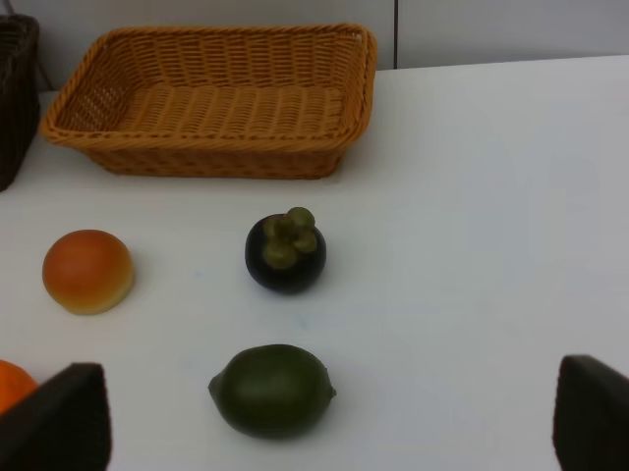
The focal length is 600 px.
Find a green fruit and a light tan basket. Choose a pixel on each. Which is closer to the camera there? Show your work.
Green fruit: at (273, 392), depth ≈ 36.1 cm
Light tan basket: at (164, 100), depth ≈ 66.8 cm
Comparison: 36.1 < 66.8
Closer: green fruit
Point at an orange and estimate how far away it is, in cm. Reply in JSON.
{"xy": [18, 385], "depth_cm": 38.2}
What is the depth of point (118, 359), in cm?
44.2
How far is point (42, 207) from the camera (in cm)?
56.1
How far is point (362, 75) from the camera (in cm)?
57.1
